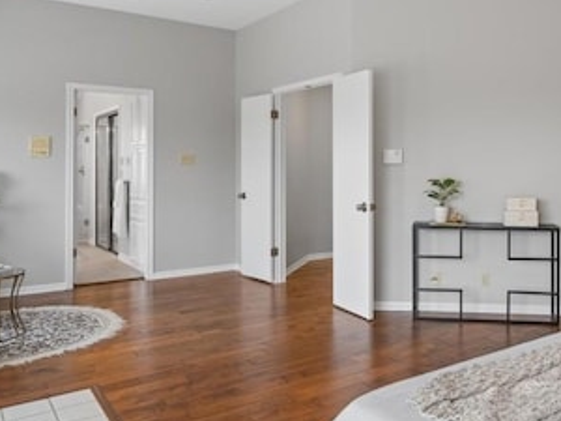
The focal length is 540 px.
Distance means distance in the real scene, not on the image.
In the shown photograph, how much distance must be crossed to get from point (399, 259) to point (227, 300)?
65.3 inches

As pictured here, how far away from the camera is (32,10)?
5.58 metres

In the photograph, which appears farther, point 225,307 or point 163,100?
point 163,100

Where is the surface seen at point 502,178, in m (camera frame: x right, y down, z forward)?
(1.82, -0.26, 4.13)

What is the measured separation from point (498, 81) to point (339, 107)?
1360 mm

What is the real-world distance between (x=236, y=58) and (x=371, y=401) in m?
5.54

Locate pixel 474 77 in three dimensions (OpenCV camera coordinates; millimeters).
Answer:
(1601, -1100, 4145)

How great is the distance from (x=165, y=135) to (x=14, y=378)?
3.25 metres

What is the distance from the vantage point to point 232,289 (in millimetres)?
5628

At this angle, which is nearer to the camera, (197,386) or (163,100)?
(197,386)

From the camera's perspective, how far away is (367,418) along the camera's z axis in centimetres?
143

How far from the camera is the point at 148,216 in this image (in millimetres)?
6159

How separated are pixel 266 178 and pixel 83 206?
4695 mm

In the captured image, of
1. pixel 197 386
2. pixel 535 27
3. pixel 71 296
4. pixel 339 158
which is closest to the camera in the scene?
pixel 197 386

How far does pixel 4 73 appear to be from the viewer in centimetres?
557

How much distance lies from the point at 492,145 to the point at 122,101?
5.27 meters

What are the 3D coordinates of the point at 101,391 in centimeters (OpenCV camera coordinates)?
(-91, 96, 322)

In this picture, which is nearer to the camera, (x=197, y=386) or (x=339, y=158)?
(x=197, y=386)

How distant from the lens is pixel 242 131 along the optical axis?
20.6 ft

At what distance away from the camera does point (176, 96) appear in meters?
6.23

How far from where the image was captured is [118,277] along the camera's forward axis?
630 cm

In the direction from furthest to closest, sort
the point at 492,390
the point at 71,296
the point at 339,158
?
the point at 71,296
the point at 339,158
the point at 492,390

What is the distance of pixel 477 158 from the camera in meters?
4.18
